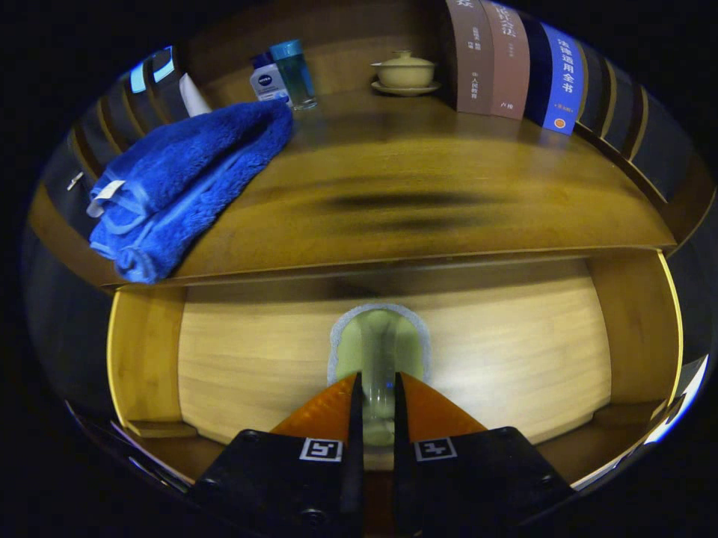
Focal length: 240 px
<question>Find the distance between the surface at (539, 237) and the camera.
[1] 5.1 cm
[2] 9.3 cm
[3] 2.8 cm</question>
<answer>[2]</answer>
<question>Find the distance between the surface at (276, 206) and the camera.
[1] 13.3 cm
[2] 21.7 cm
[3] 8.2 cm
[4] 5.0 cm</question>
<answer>[1]</answer>
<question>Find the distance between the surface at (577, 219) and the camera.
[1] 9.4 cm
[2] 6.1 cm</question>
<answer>[1]</answer>
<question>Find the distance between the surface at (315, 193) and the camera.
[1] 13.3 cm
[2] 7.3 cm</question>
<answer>[1]</answer>
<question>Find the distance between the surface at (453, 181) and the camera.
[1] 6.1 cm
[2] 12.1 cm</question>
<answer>[2]</answer>
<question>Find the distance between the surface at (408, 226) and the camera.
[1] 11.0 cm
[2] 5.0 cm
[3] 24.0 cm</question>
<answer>[1]</answer>
